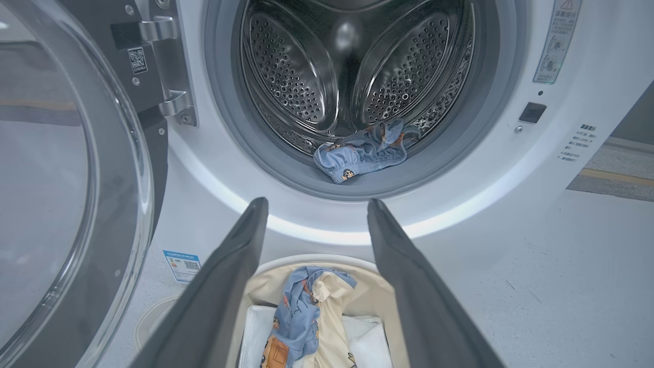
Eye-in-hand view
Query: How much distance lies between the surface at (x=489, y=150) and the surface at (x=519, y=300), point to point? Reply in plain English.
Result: Straight-line distance, the surface at (x=489, y=150) to the surface at (x=519, y=300): 21.4 inches.
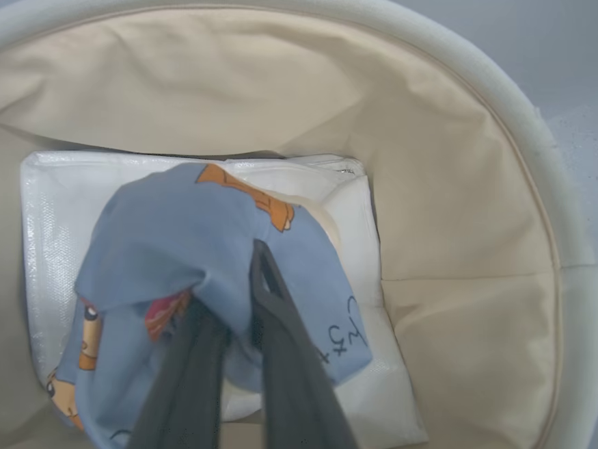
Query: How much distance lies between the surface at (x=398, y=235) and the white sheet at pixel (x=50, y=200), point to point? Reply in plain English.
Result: Straight-line distance, the surface at (x=398, y=235) to the white sheet at pixel (x=50, y=200): 9.5 inches.
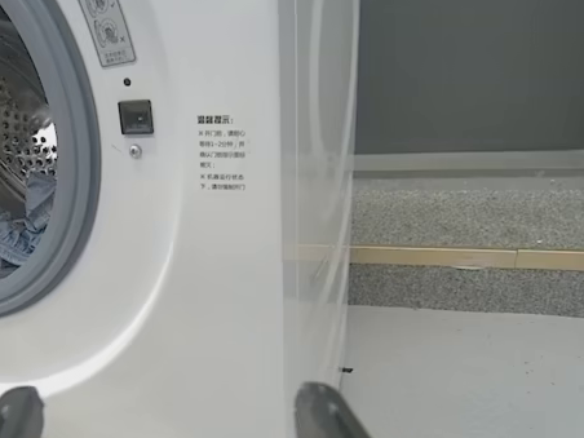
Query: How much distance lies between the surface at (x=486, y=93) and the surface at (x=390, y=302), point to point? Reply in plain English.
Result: Straight-line distance, the surface at (x=486, y=93) to the surface at (x=390, y=302): 18.4 inches.
